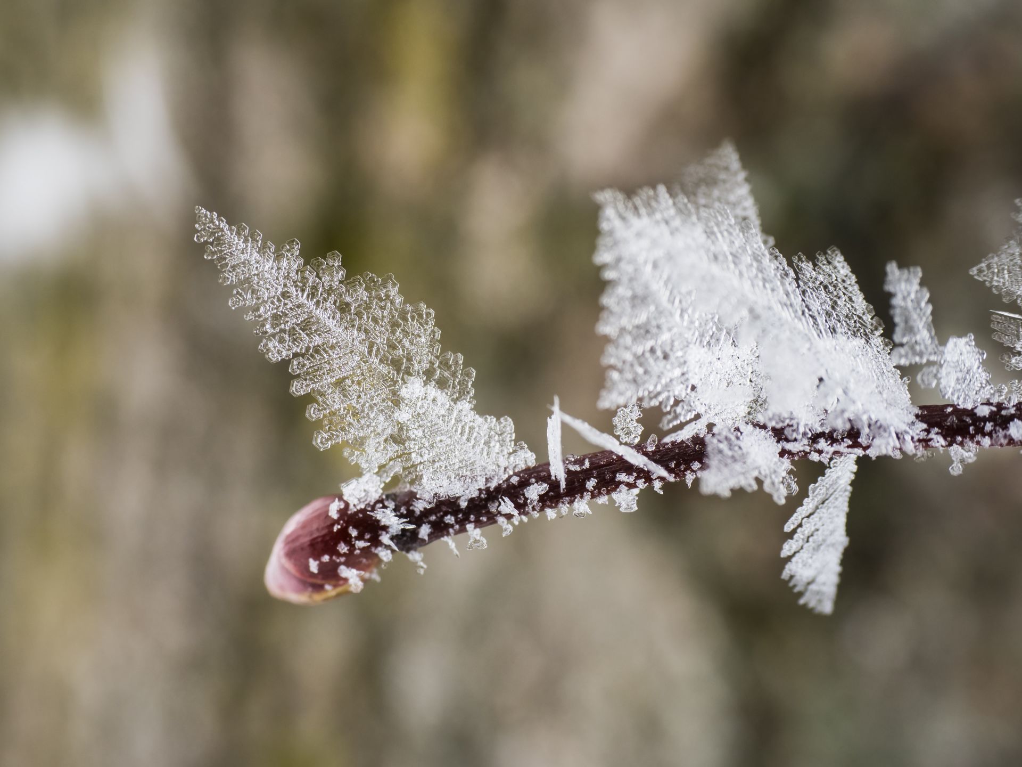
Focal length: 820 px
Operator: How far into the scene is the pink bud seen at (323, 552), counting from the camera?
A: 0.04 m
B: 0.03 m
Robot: B
